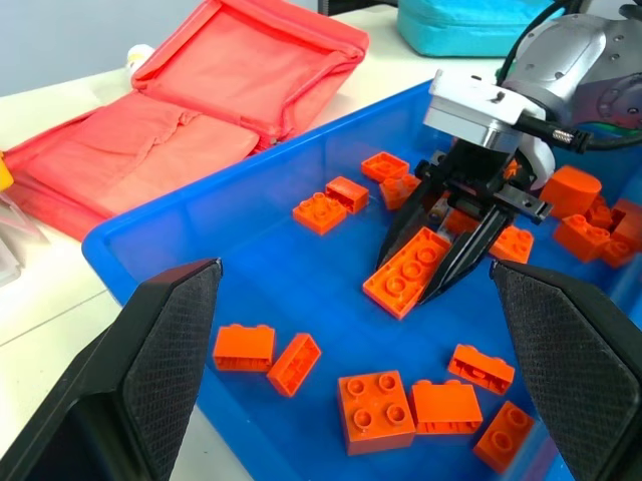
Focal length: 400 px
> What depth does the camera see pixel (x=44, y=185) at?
The depth is 12.5 inches.
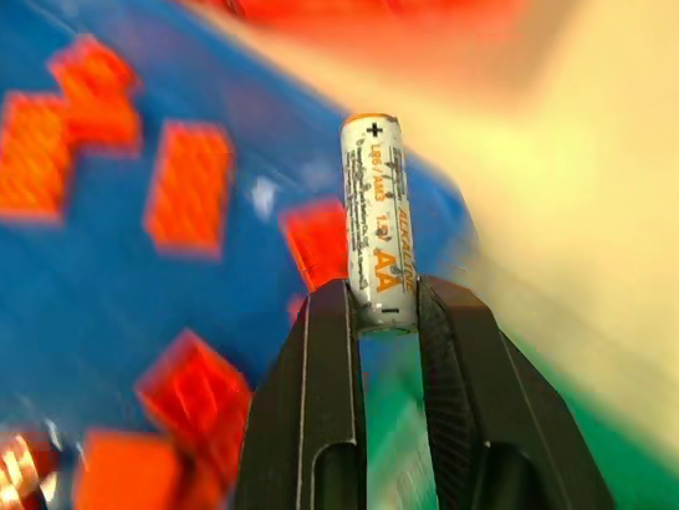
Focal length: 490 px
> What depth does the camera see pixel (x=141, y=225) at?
The depth is 8.6 inches.
